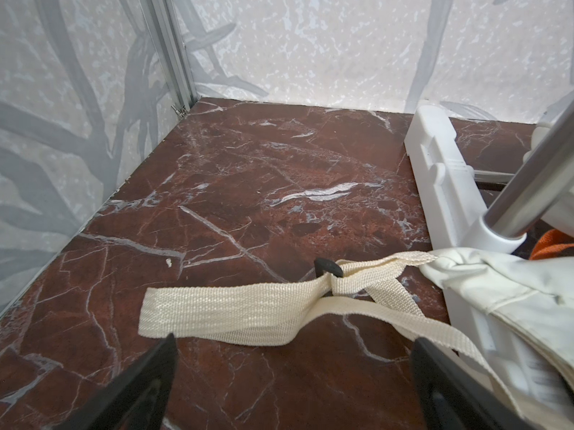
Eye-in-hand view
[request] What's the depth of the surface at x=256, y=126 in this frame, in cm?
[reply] Approximately 34.4 centimetres
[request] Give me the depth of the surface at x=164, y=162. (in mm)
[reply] Approximately 294 millimetres
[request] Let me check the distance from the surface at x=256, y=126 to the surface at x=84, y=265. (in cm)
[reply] Approximately 24.5 centimetres
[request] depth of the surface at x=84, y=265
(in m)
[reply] Approximately 0.205 metres
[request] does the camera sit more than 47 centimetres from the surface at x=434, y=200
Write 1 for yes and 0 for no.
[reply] 0
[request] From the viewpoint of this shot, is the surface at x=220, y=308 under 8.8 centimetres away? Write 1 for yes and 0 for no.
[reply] 0
